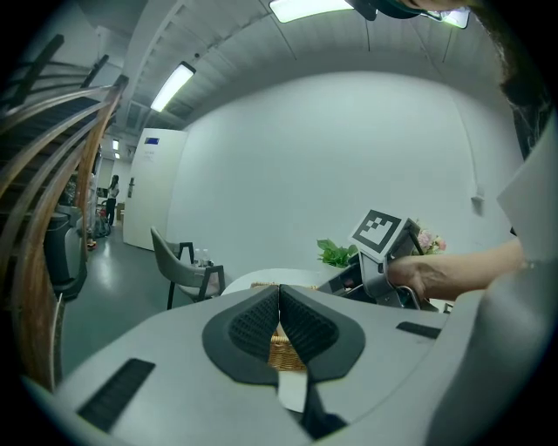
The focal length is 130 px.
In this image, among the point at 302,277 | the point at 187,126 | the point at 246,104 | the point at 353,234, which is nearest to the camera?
the point at 353,234

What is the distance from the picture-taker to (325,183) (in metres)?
0.718

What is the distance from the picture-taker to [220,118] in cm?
128.1

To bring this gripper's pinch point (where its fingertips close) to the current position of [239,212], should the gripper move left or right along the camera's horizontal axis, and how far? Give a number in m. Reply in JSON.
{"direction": "left", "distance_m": 0.315}

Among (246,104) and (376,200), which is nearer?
(376,200)

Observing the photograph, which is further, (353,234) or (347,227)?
(347,227)

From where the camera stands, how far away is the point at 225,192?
1101 millimetres

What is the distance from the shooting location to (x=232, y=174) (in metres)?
1.076

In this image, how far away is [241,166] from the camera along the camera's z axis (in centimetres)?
102.9

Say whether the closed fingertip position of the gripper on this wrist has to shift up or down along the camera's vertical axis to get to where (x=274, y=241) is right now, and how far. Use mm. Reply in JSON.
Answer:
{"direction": "down", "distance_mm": 77}

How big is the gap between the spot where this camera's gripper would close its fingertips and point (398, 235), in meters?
0.140

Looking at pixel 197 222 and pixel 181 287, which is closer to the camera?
pixel 181 287

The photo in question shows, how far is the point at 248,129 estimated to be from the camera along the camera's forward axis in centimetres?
103.6

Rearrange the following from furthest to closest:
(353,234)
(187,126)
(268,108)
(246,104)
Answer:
(187,126) > (246,104) > (268,108) > (353,234)

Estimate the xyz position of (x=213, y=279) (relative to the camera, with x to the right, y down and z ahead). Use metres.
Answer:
(-0.455, 0.401, 0.823)

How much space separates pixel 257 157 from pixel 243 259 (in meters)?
0.796

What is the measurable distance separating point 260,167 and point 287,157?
0.730 ft

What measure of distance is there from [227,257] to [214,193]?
607mm

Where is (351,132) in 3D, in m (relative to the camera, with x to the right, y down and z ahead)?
(0.442, -0.540, 0.648)

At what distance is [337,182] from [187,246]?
4.105ft

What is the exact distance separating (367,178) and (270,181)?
0.602m

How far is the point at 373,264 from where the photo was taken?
135 mm

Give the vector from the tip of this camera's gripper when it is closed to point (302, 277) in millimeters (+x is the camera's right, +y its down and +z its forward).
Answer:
(96, 192, 441)

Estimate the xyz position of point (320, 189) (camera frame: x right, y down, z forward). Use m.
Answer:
(0.242, -0.188, 0.731)

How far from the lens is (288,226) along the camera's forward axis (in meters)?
0.813

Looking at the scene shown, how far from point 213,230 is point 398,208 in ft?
4.503

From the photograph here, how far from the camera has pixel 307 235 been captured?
75.4 cm
